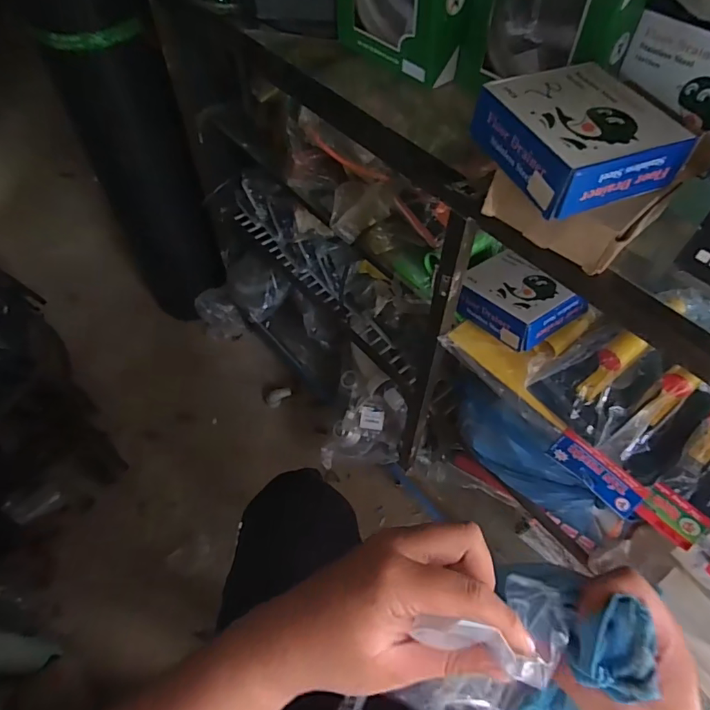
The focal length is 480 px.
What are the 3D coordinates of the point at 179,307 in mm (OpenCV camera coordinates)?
(-523, -146, 1459)

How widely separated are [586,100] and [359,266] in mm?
623

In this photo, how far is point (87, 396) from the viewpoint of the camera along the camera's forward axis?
4.156 ft

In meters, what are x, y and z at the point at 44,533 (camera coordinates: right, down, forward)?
(-0.751, 0.432, 1.217)

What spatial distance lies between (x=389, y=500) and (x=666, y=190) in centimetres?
103.3

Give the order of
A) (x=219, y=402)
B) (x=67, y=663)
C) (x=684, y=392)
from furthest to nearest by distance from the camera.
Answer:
(x=219, y=402) → (x=67, y=663) → (x=684, y=392)

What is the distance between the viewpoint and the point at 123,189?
122.7 centimetres

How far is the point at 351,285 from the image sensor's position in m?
1.02

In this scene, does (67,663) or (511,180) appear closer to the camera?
(511,180)

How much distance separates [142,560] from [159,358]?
0.58 m

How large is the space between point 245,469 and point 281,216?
664mm

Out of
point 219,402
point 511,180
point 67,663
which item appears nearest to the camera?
point 511,180

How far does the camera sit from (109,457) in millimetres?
1295

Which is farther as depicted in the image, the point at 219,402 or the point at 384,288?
the point at 219,402

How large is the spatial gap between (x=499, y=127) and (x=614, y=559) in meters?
0.65

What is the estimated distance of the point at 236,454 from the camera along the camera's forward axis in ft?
4.33

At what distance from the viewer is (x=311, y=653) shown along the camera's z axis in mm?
268

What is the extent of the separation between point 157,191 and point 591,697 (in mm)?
1335

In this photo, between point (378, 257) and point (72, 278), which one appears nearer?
point (378, 257)

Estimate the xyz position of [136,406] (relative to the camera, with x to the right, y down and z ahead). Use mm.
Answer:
(-596, 139, 1346)

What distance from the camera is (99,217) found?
1638mm

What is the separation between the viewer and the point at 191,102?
98.0 centimetres

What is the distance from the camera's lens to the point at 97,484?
1.30m
